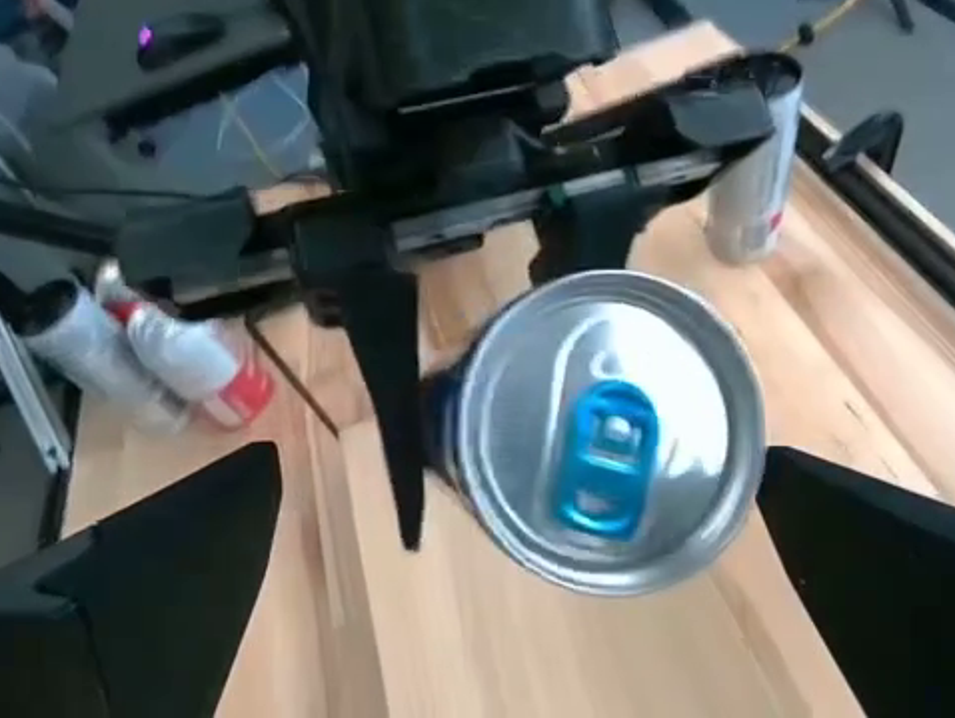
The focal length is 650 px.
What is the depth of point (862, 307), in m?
0.487
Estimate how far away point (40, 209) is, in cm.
53.9
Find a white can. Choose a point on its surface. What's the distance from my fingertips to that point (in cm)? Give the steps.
Where the fingertips would meet: pixel (536, 469), depth ≈ 10.9 cm
White can: pixel (72, 335), depth ≈ 47.0 cm
Ahead = object depth − fingertip depth = 47.0 − 10.9 = 36.1 cm
Right of the fingertips ≈ -30.4 cm
Down from the fingertips ≈ -3.6 cm
Total distance = √(ahead² + right² + down²) = √(36.1² + (-30.4)² + (-3.6)²) = 47.3 cm
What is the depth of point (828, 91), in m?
1.919
